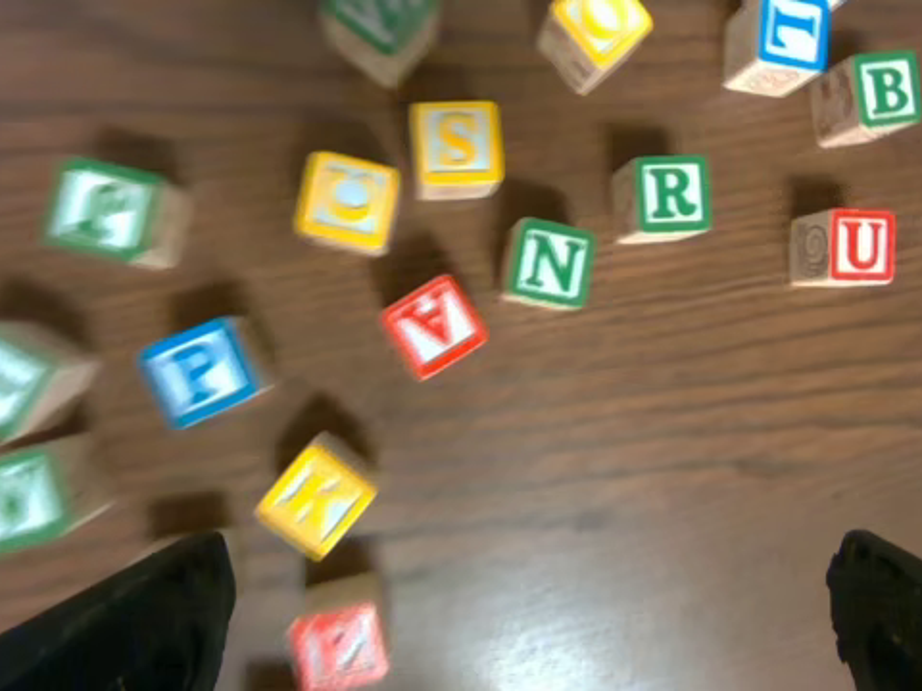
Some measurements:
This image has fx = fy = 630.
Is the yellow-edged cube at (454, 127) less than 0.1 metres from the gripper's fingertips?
No.
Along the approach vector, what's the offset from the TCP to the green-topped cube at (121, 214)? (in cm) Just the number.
13.5
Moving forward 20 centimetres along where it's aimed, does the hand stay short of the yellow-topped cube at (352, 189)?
No.
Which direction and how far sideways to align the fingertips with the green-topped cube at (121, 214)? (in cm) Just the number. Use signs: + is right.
-13.5
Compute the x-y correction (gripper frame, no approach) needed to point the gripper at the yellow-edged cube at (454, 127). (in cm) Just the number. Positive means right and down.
(-2.5, -4.4)
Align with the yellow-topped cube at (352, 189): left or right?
left
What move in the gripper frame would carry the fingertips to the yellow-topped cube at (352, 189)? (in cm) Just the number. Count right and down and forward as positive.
(-6.1, -2.5, 15.2)
